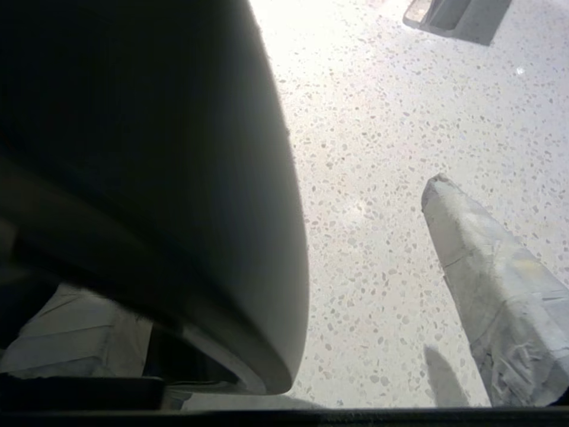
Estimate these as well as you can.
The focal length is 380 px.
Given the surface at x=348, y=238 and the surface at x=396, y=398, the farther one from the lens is the surface at x=348, y=238.
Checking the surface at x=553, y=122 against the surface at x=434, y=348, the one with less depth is the surface at x=434, y=348.
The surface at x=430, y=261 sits 23 cm from the camera.
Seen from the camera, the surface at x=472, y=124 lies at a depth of 29 cm.
